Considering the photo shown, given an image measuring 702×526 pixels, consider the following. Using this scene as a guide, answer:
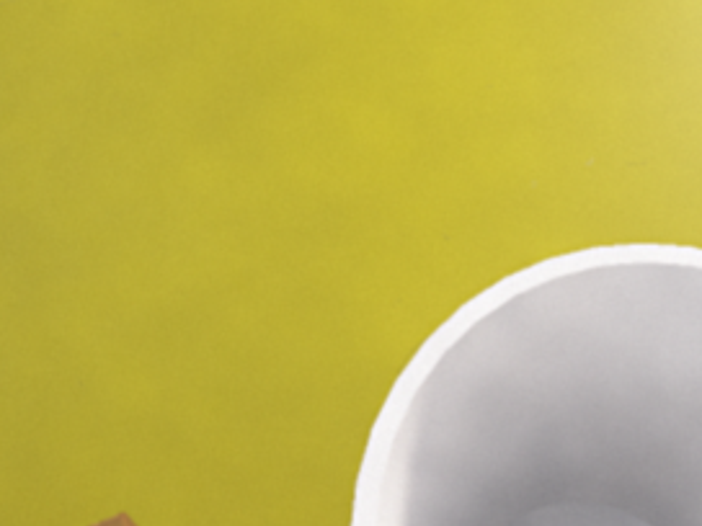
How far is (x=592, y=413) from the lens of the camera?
0.19m

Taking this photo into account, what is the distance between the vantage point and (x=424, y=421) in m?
0.15

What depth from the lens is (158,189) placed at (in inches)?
10.72

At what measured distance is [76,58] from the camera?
0.29 m

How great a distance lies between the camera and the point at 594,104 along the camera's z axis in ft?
0.92

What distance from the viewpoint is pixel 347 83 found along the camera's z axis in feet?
0.94

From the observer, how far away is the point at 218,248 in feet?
0.86

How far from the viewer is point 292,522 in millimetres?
228

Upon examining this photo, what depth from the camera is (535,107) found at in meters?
0.28
